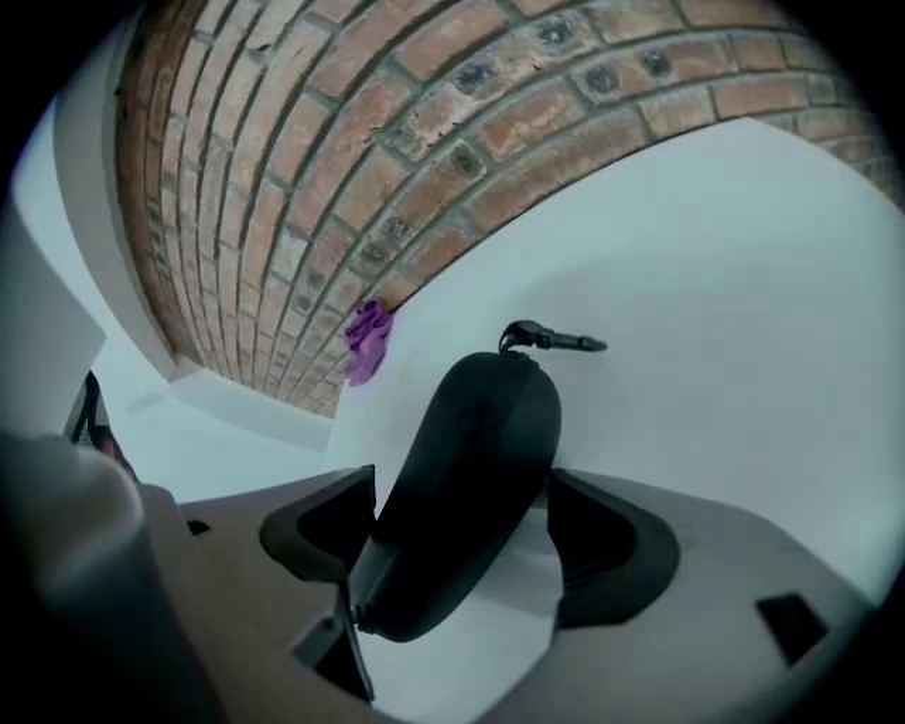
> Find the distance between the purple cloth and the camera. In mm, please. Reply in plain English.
The purple cloth sits about 332 millimeters away.
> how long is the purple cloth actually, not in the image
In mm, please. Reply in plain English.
close to 151 millimeters
